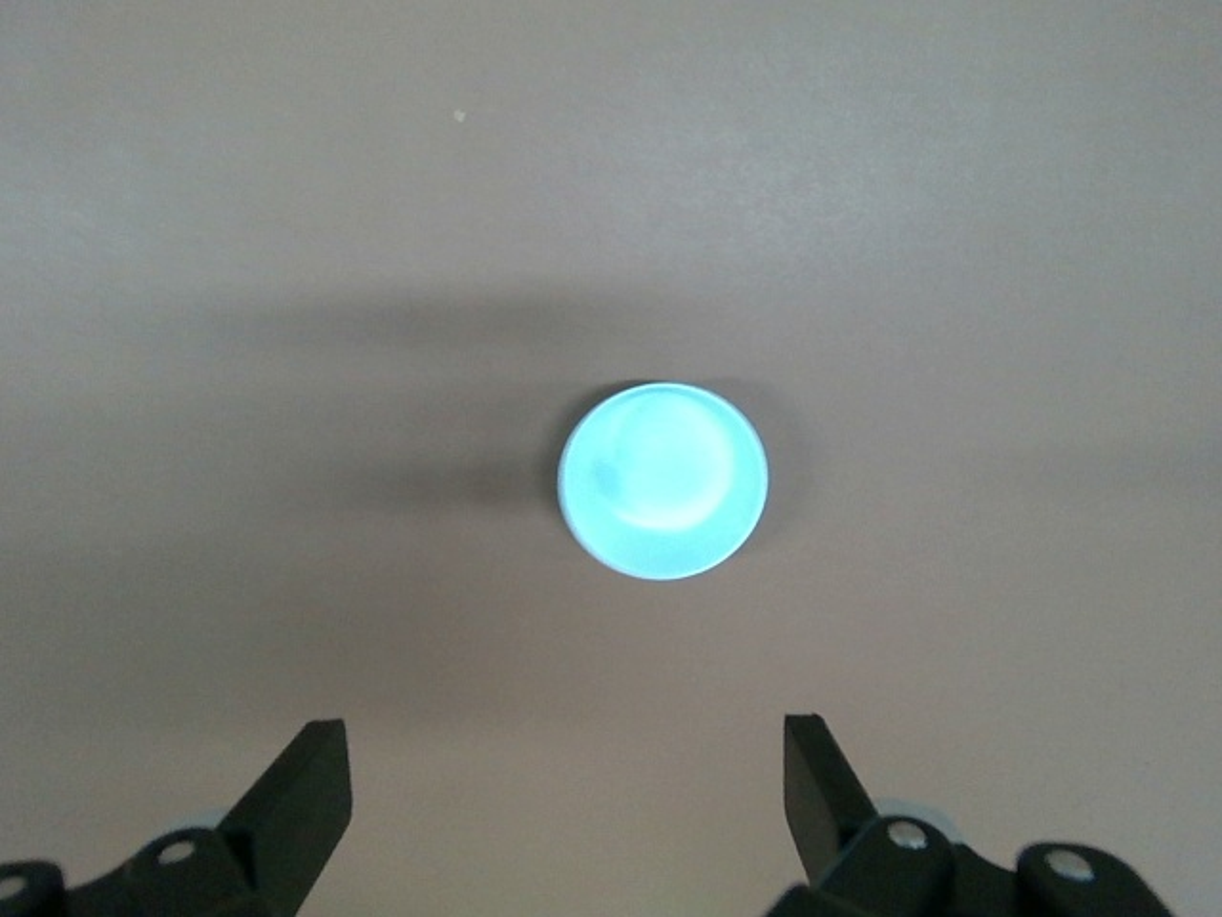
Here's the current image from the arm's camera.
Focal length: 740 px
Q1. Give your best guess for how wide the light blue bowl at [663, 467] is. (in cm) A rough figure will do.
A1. About 13 cm

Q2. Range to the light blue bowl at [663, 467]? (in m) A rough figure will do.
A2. About 0.47 m

